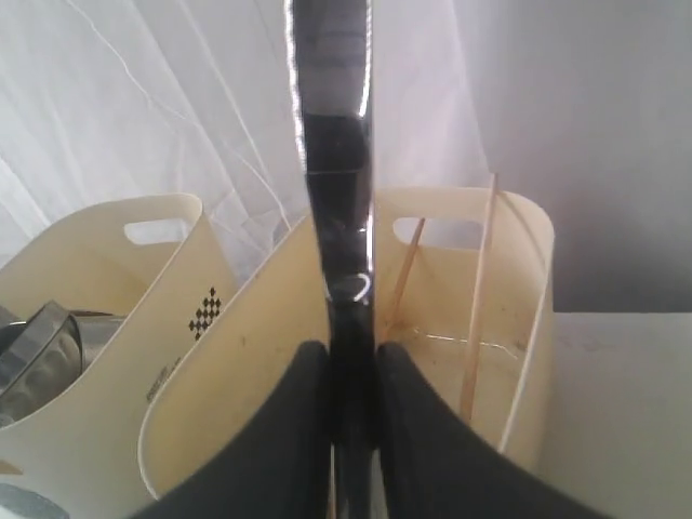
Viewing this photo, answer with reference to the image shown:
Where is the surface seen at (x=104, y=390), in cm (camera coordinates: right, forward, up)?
(-15.5, 34.8, -9.8)

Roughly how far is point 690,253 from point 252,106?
395mm

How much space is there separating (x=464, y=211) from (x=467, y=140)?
0.10 meters

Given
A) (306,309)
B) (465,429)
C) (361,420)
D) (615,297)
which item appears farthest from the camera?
(615,297)

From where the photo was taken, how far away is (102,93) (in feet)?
1.77

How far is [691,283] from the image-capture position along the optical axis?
1.510 feet

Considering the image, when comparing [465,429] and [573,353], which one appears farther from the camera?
[573,353]

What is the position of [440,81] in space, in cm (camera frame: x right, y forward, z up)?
(7.5, 41.8, 12.3)

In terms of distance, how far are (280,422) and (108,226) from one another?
514 mm

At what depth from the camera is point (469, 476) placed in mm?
70

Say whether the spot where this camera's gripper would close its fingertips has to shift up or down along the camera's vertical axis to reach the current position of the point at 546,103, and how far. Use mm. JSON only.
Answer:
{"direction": "up", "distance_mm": 134}

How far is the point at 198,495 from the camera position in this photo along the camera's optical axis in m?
0.06

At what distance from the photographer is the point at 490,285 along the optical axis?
16.01 inches

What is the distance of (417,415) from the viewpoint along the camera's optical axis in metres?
0.09

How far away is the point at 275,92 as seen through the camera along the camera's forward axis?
1.561 feet

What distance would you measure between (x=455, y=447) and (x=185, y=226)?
1.717ft

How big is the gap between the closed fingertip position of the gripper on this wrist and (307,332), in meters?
0.27

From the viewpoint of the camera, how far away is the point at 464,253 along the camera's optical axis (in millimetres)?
402

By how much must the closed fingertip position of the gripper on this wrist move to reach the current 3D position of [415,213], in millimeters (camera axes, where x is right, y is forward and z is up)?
(52, 268, 51)

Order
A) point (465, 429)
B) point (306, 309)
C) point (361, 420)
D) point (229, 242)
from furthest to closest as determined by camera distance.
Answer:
point (229, 242) > point (306, 309) > point (361, 420) > point (465, 429)

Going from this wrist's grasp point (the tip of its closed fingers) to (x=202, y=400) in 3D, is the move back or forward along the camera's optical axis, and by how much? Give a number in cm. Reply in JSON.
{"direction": "forward", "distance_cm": 17.2}

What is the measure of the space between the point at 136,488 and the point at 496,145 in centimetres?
37.6

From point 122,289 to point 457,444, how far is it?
0.55 metres

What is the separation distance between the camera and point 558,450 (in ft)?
1.17

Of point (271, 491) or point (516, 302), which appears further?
point (516, 302)

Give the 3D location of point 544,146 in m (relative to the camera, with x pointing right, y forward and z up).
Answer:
(0.158, 0.423, 0.073)

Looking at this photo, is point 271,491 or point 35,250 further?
point 35,250
